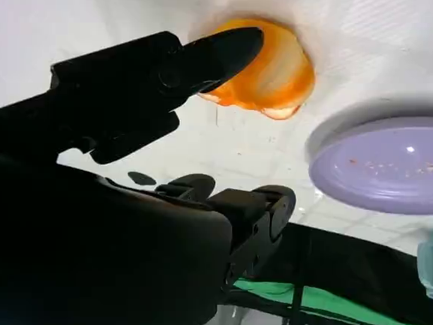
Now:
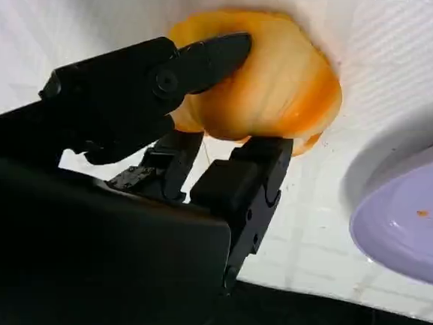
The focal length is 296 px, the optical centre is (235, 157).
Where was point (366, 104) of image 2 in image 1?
[328, 97]
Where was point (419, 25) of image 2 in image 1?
[361, 63]
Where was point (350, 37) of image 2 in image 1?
[325, 62]
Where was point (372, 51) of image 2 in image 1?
[336, 71]
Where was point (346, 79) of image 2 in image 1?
[319, 83]
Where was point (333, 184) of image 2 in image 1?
[301, 141]
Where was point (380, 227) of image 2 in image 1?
[327, 169]
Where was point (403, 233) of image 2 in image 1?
[340, 174]
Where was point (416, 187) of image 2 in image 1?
[350, 146]
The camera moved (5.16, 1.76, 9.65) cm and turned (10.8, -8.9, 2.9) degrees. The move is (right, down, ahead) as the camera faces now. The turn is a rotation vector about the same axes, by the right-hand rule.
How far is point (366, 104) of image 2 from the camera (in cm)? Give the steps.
Match in image 1: (328, 97)
Lens distortion: small
With the camera's turn undone = (328, 97) rotated by (-10.8, 8.9, -2.9) degrees = (377, 146)
Parallax in y = 146 - 104 = 42 px
Pixels from centre = 146 - 157 = -11 px
Depth = (focal length * move down - pixels from centre * move ahead) / parallax = (296 * 1.76 - (-11) * 9.65) / 42 = (520.96 - (-106.15)) / 42 = 627.11 / 42 = 14.9 cm
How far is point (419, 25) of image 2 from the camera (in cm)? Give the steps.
Match in image 1: (361, 63)
Lens distortion: small
With the camera's turn undone = (361, 63) rotated by (-10.8, 8.9, -2.9) degrees = (409, 109)
Parallax in y = 109 - 25 = 84 px
Pixels from centre = 109 - 157 = -48 px
Depth = (focal length * move down - pixels from centre * move ahead) / parallax = (296 * 1.76 - (-48) * 9.65) / 84 = (520.96 - (-463.2)) / 84 = 984.16 / 84 = 11.7 cm
